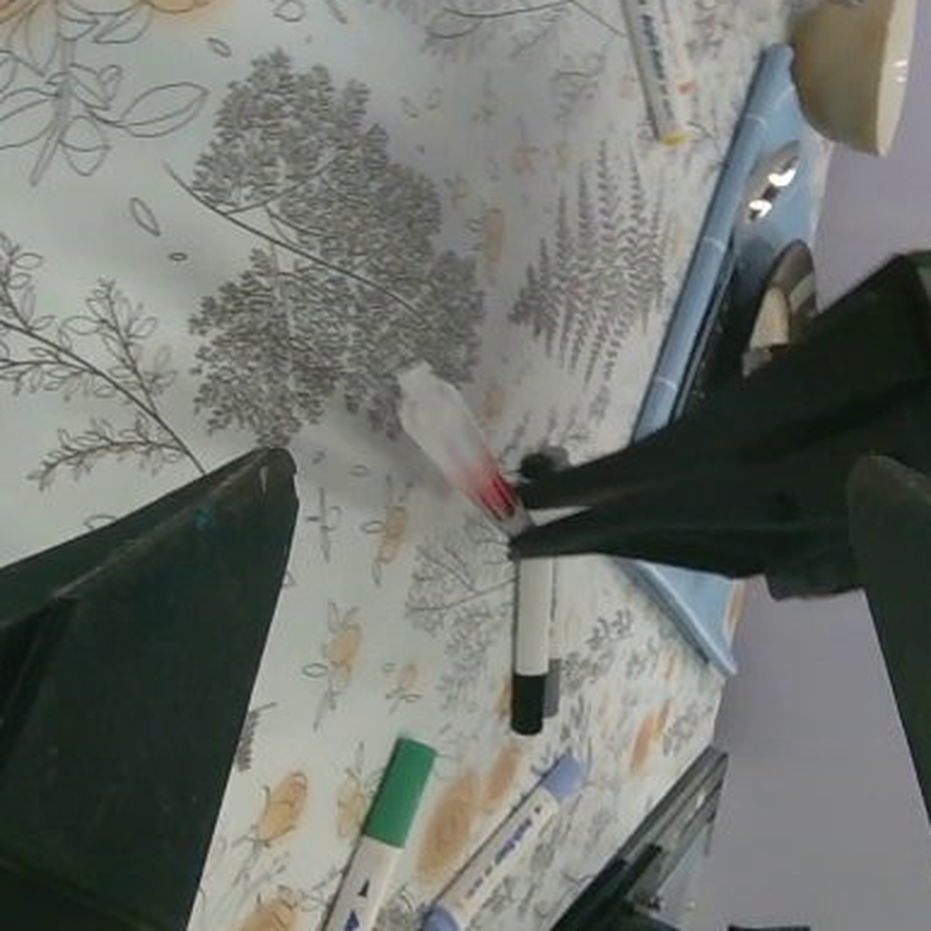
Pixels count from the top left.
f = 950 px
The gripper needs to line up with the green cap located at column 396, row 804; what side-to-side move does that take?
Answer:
Roughly 5.5 centimetres left.
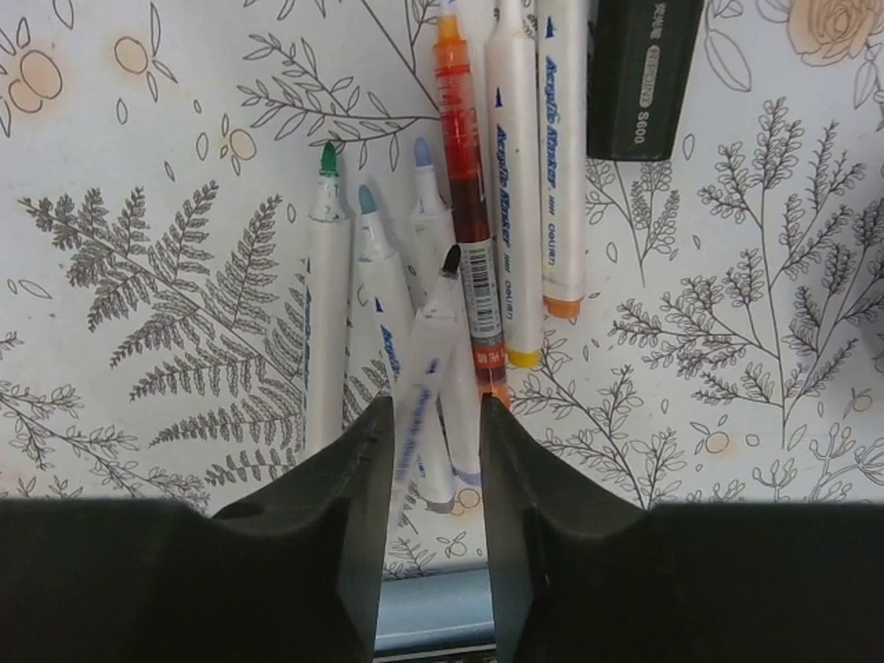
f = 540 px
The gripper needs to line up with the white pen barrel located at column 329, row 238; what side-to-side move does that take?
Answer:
Roughly 3.2 centimetres left.
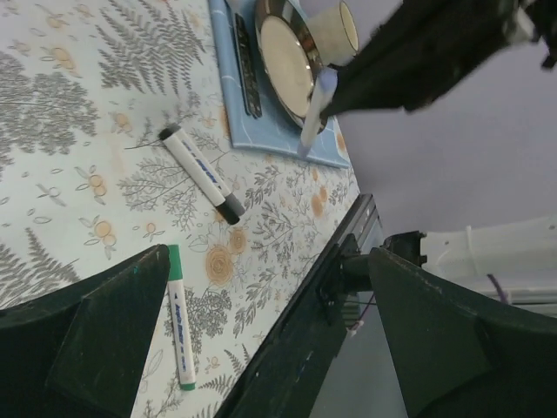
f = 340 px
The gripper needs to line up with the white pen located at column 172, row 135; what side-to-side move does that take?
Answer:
Roughly 9.0 centimetres left.
